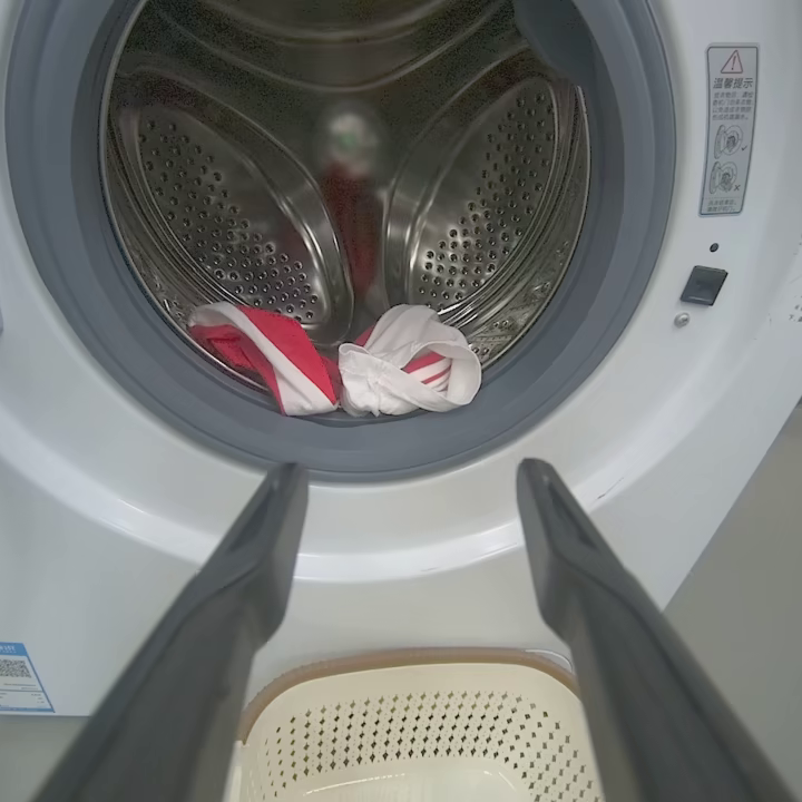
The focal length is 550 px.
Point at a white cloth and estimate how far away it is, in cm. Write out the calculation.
Pixel: (388, 391)
Edge pixels: (339, 362), (476, 356)
Span in the image = √((476 - 339)² + (362 - 356)²) = 137 px
Actual span ≈ 10.0 cm
Depth = focal length · actual span / span in the image = 550 · 10.0 / 137 = 40.1 cm
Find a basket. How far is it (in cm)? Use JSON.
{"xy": [397, 725], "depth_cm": 47.6}
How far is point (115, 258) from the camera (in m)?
0.312
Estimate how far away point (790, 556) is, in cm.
80.1
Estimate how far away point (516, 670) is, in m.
0.457
